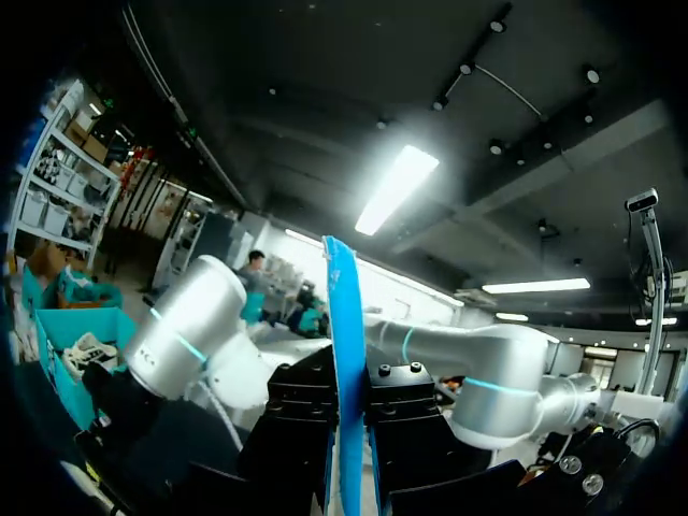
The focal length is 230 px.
Input: how much farther is the surface at (373, 252) compared to the surface at (296, 135)
(in meters) Leave out the unit.
Output: 2.14
Input: Give me the depth of the surface at (318, 123). (in meters) Leave out the unit.
Output: 2.37
Input: Say the depth of the surface at (297, 97). (in meters) Leave out the unit.
Output: 2.03
Input: Would the surface at (188, 142) be more than 6m from the camera in this shot?
Output: no
Input: what depth is the surface at (524, 215) at
(in meters) Leave out the unit.
Output: 2.32
Input: What's the depth to the surface at (423, 252), in meters? Leave out the unit.
Output: 4.43
Input: The surface at (318, 123) and the surface at (423, 252): distance, in meters? Leave out the unit.
Output: 3.14
